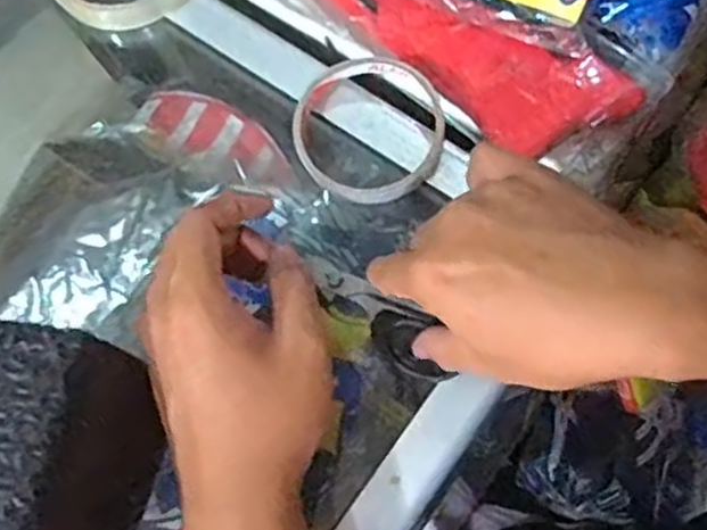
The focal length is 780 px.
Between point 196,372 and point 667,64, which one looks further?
point 667,64

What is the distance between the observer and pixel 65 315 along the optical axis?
0.507 metres

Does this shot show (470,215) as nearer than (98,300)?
Yes

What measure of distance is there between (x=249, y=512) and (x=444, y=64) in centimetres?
26.9

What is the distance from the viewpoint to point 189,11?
497 millimetres

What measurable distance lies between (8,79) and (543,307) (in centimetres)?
231.9

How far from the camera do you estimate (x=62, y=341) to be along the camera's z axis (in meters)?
0.345

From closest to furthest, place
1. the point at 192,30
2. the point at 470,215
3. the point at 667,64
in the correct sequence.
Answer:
1. the point at 470,215
2. the point at 667,64
3. the point at 192,30

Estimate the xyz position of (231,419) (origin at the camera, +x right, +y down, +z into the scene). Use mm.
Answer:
(-50, 66, 352)

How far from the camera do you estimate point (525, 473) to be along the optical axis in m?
1.025

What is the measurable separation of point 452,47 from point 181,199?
192 millimetres

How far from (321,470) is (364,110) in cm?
20.3

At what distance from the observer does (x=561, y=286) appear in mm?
305

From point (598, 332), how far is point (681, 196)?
97.3 centimetres

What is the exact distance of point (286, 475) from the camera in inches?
13.76

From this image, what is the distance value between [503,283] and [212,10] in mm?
282

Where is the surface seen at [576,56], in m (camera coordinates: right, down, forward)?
(0.132, -0.124, 0.445)

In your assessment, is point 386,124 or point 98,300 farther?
point 98,300

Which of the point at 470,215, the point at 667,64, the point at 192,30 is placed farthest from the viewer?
the point at 192,30

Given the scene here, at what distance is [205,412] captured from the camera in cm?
35.4

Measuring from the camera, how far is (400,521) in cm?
38.6

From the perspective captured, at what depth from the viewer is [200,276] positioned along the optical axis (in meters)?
0.361

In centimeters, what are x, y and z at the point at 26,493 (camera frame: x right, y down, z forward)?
(-12.3, 8.8, 32.8)
